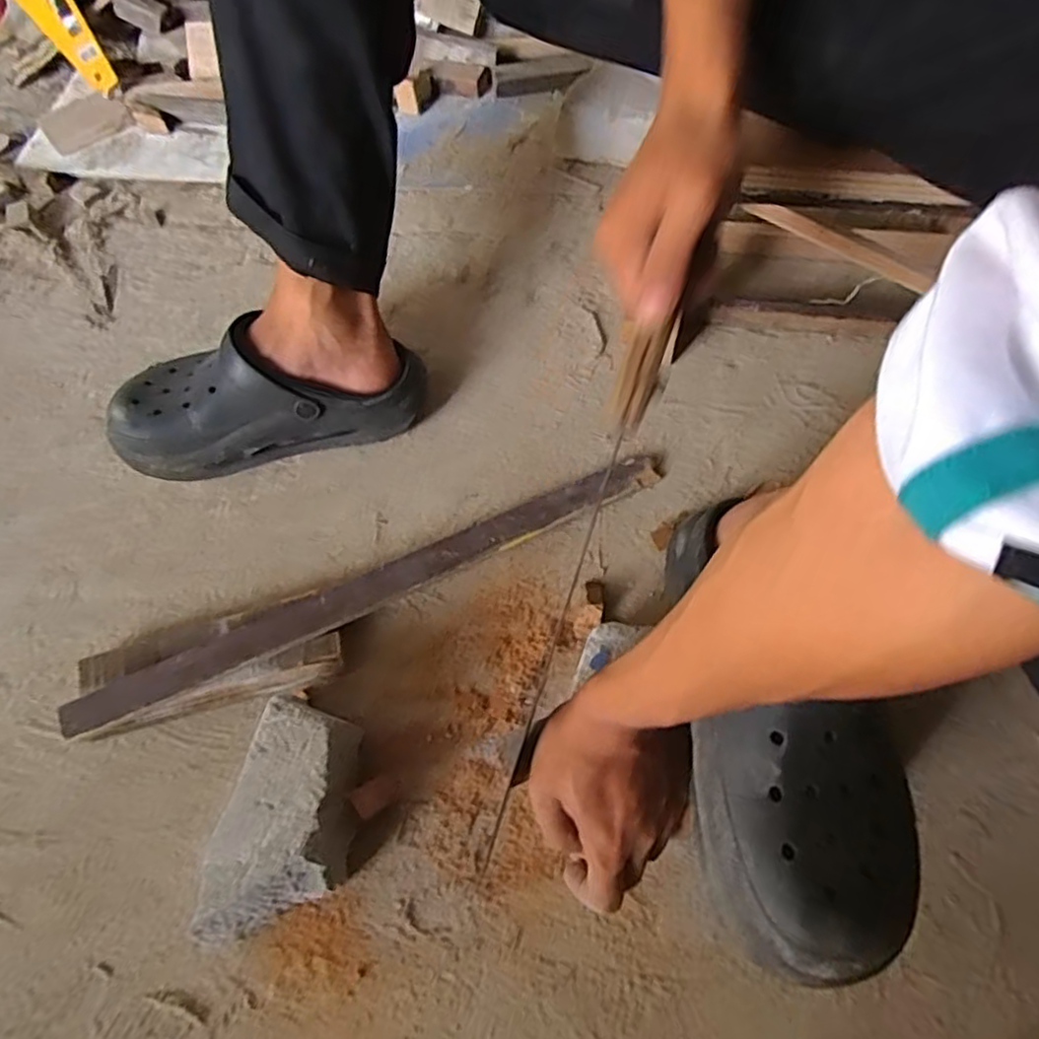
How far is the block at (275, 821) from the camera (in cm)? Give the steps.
Edge pixels: (314, 708), (215, 945)
True size ≈ 17.9 cm
Size in the image = √((314 - 215)² + (945 - 708)²) = 257 px
Focal length ≈ 660 px
Depth = focal length × true size / size in the image = 660 × 17.9 / 257 = 46.0 cm
